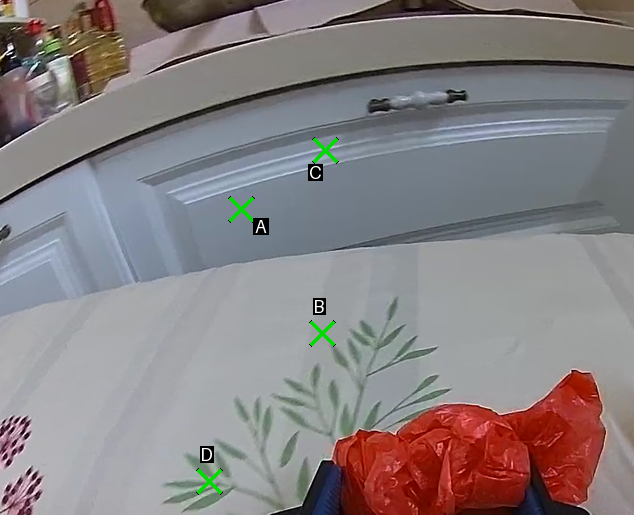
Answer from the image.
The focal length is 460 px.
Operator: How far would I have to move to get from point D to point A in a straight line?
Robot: ~41.1 cm
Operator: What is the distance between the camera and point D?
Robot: ~18.1 cm
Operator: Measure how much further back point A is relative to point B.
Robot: ~29.8 cm
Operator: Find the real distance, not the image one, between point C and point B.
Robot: ~32.8 cm
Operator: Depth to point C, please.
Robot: ~54.0 cm
